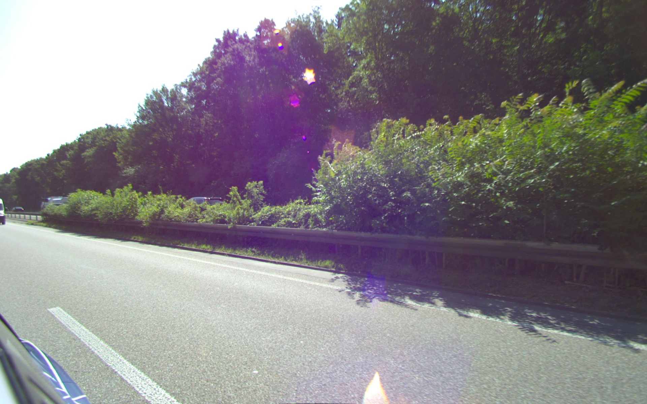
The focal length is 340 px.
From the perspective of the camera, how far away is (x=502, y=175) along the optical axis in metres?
5.74

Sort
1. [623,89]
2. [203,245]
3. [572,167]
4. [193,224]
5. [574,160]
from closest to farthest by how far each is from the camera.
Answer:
[623,89], [574,160], [572,167], [203,245], [193,224]

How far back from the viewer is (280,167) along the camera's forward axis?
32257 millimetres

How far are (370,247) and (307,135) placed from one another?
28449mm

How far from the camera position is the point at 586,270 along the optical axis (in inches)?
204

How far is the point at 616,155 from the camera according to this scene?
5.26 meters

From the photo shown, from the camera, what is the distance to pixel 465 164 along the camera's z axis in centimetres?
662

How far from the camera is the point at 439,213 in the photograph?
6182 millimetres

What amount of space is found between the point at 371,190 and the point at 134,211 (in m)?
13.4

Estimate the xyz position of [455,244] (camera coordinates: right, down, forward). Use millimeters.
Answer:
(2517, 779, 6186)

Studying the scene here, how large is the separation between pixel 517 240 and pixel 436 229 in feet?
4.59

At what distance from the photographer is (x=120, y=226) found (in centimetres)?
1930

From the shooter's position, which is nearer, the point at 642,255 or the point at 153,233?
the point at 642,255

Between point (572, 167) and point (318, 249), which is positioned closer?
point (572, 167)

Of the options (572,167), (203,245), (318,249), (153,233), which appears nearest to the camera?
(572,167)

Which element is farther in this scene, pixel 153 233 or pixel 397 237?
pixel 153 233

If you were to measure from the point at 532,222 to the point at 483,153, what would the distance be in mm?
2123

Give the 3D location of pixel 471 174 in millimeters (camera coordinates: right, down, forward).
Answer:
(2842, -475, 6250)

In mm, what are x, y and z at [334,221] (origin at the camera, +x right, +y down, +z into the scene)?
(406, 524, 8684)

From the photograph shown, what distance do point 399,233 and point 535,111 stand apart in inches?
122

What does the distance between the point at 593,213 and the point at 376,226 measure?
12.8ft

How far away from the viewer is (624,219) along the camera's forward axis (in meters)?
5.15

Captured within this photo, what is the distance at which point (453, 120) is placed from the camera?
24.3 ft
